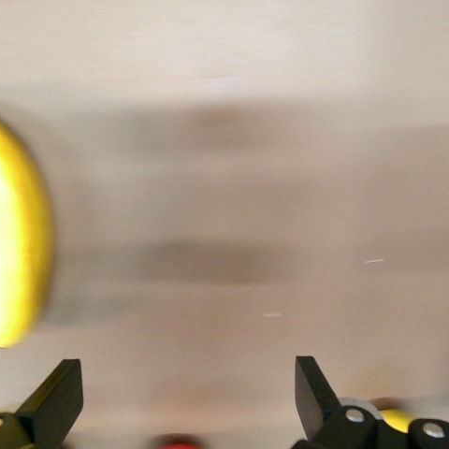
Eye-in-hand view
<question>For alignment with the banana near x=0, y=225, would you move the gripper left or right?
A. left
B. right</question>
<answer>A. left</answer>
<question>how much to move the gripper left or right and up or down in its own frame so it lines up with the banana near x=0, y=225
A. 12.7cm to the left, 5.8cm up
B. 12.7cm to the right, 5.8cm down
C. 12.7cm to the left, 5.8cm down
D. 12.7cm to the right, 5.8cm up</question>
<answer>A. 12.7cm to the left, 5.8cm up</answer>
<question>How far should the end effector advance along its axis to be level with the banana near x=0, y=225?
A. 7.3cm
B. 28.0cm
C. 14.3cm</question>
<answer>A. 7.3cm</answer>
